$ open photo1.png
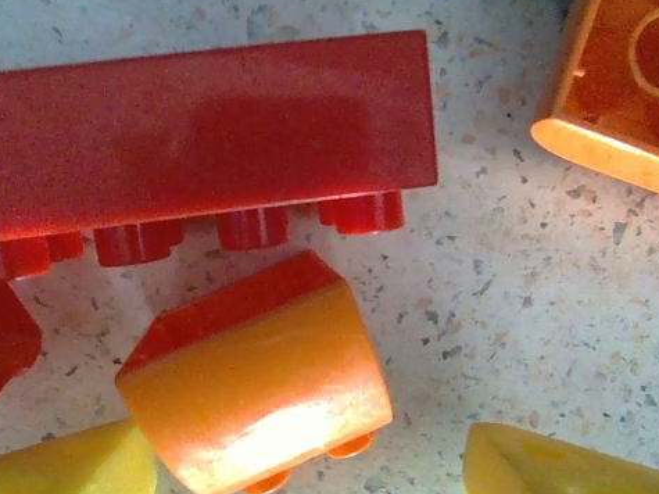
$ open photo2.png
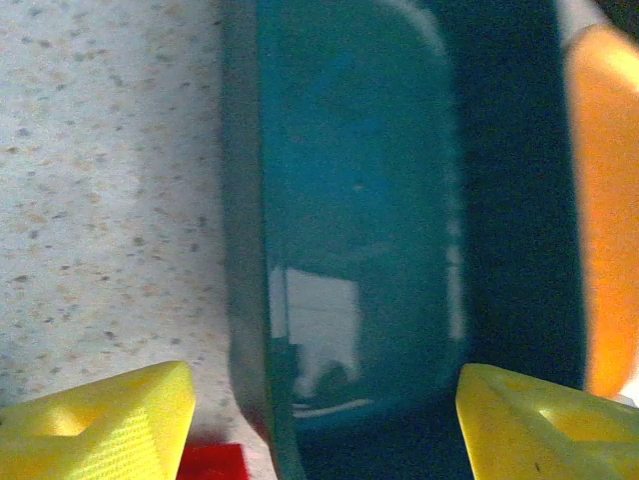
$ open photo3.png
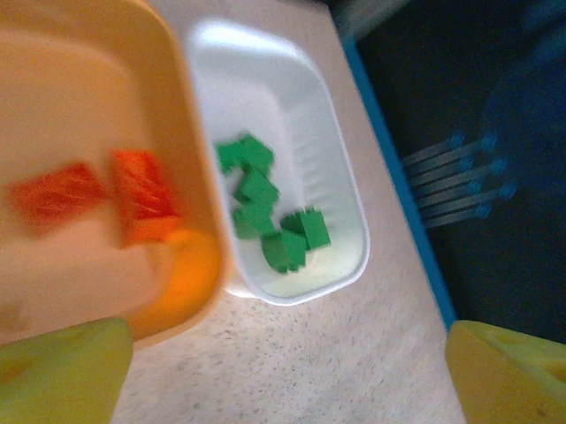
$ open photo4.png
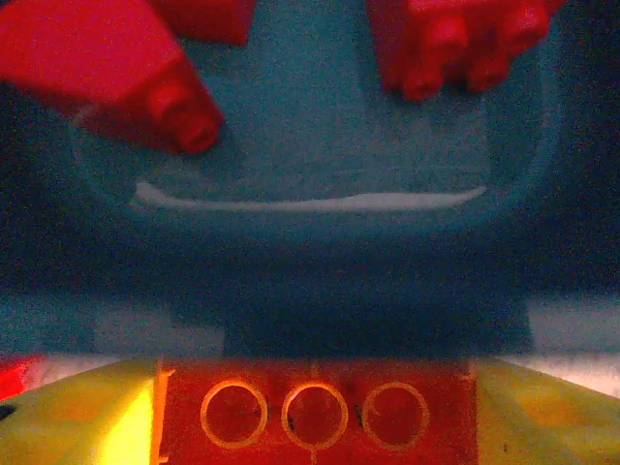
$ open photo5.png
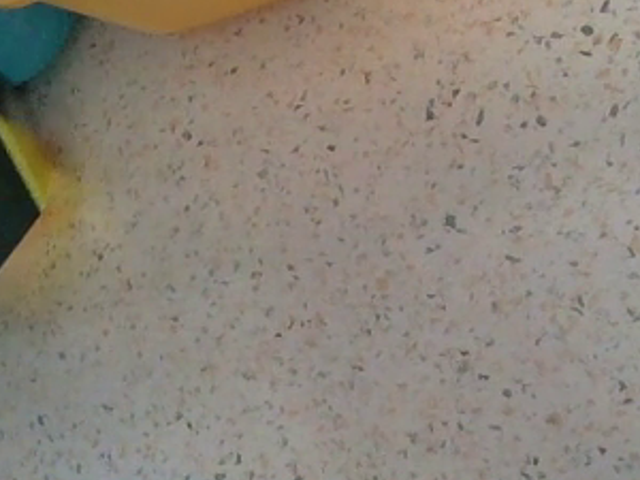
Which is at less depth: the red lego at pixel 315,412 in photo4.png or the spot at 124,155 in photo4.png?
The red lego at pixel 315,412 in photo4.png.

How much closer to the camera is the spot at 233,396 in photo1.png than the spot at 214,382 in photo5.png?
19.4 cm.

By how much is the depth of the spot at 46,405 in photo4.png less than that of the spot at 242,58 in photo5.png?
21.4 cm.

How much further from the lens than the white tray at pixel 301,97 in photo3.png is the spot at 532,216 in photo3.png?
8.0 cm.

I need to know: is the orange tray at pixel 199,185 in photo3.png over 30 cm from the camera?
No.

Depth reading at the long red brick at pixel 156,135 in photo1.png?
6.1 cm.

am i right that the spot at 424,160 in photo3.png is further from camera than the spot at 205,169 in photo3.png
Yes.

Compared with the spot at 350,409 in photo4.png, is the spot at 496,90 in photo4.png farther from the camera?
Yes.

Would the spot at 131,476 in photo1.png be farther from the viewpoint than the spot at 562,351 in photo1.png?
No.

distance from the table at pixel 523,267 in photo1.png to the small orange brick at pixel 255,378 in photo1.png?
5.8 cm.

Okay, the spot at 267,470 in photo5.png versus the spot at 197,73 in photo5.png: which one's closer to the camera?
The spot at 267,470 in photo5.png.

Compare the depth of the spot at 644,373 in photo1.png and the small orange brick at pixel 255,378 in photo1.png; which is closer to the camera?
The small orange brick at pixel 255,378 in photo1.png.

